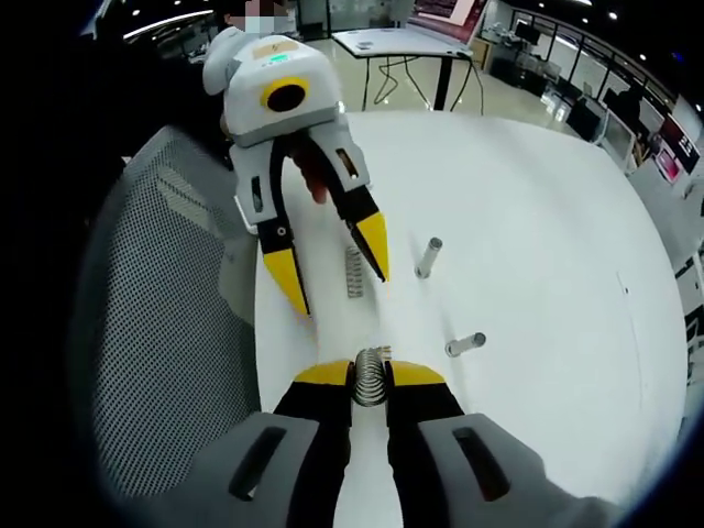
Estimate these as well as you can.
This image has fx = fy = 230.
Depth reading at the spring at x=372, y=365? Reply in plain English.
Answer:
Maybe 117mm.
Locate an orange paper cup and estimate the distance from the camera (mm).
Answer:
I can't tell, because I don't see any orange paper cup.
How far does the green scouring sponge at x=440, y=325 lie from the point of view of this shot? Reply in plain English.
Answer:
I don't see the green scouring sponge anywhere in the frame.
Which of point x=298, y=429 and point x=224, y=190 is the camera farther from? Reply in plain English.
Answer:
Point x=224, y=190 is the farther one.
